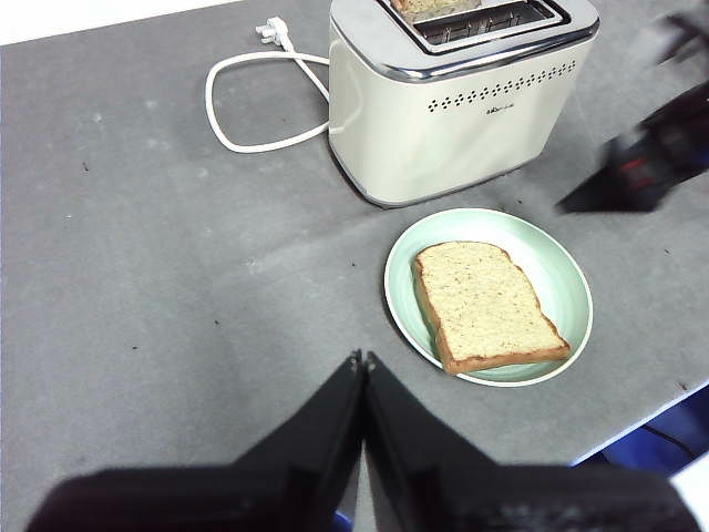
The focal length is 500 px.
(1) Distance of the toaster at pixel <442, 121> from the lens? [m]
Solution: 0.46
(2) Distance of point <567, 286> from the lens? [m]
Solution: 0.50
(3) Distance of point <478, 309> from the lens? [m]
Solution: 0.47
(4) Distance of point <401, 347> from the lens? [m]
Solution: 0.47
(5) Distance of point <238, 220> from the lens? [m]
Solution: 0.55
